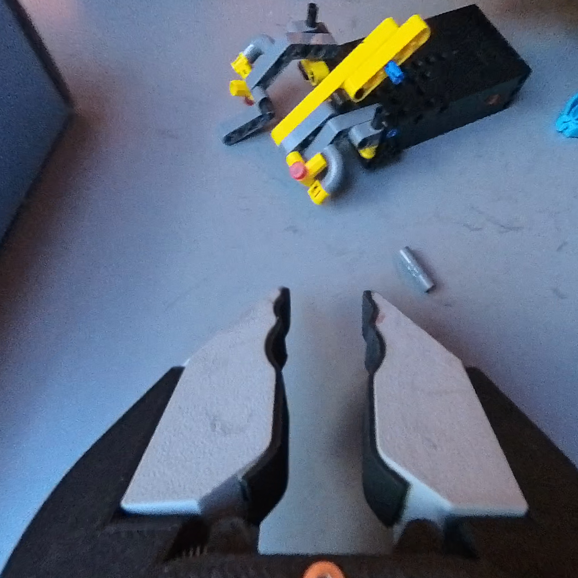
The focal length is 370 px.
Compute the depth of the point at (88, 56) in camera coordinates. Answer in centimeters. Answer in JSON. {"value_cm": 23.5}
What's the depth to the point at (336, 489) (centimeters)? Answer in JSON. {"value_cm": 14.2}
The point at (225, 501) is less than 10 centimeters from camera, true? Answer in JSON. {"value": true}
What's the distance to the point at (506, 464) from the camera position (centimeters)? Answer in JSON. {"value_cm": 6.3}
